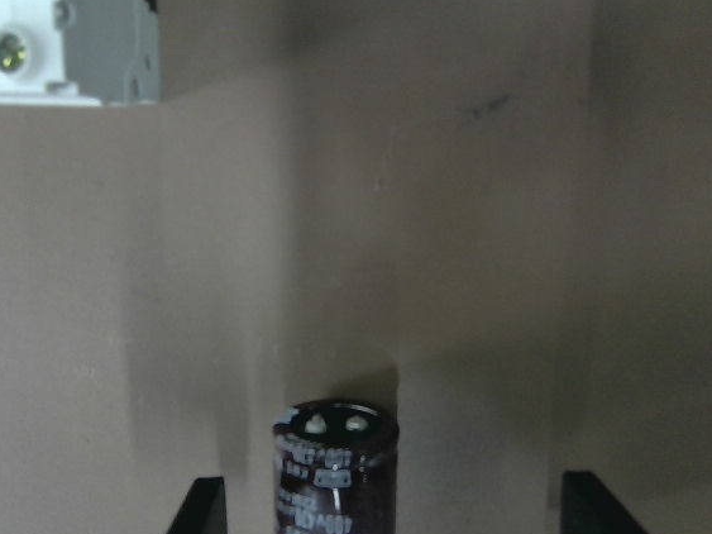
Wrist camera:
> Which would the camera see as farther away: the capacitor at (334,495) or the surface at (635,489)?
The surface at (635,489)
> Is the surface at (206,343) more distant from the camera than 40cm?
No
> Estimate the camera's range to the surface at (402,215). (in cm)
14.3cm
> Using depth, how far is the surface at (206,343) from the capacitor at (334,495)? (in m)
0.052m
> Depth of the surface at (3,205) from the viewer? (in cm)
14.8cm
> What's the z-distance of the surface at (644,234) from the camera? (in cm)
14.0cm
